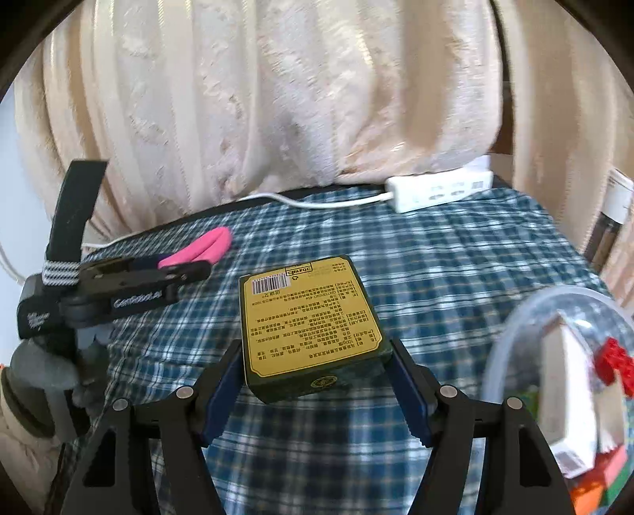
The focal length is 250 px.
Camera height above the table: 16.2 cm
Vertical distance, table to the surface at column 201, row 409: 9.5 cm
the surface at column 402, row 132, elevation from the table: 9.2 cm
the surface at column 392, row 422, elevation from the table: 0.0 cm
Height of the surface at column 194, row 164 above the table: 10.8 cm
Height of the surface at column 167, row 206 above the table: 4.0 cm
